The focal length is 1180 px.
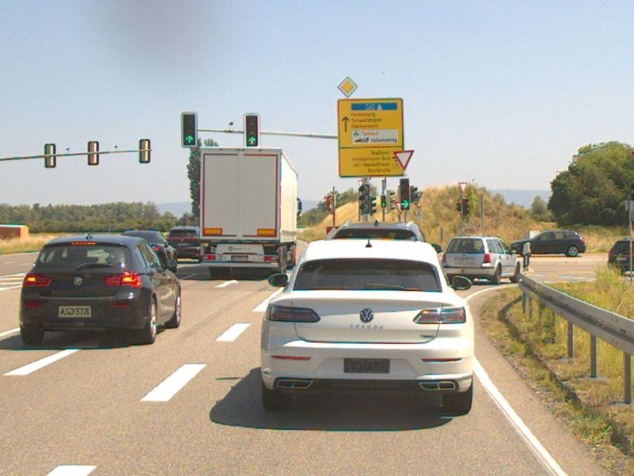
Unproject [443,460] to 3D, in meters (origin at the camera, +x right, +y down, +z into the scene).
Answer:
(0.86, 1.44, 8.01)

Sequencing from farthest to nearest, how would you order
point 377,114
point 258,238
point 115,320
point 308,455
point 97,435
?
point 377,114 → point 258,238 → point 115,320 → point 97,435 → point 308,455

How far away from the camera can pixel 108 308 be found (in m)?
15.1

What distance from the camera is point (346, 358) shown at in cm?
926

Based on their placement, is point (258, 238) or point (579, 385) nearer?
point (579, 385)

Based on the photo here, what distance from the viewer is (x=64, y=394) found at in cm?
1138

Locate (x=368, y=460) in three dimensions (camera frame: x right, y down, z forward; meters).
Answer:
(0.36, 1.48, 8.25)

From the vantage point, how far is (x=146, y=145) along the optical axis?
70.3m

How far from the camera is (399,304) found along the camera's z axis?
9.29 meters

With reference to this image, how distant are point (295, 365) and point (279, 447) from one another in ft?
2.75

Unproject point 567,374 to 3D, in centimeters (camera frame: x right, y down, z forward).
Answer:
(284, 147, 1331)

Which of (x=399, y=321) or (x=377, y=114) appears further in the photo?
(x=377, y=114)

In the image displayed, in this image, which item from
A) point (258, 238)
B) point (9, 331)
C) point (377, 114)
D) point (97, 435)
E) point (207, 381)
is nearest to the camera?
point (97, 435)

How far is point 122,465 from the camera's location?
786 centimetres

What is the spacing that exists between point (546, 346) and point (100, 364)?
621cm

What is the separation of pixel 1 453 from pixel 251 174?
28.9 metres

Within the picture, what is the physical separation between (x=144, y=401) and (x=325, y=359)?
2.37m

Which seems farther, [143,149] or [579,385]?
[143,149]

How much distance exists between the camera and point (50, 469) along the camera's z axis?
7693 mm

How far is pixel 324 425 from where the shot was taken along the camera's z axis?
9418 mm

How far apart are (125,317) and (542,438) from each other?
7549mm

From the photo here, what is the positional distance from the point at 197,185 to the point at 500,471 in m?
29.7

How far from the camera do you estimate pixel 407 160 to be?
44870 millimetres
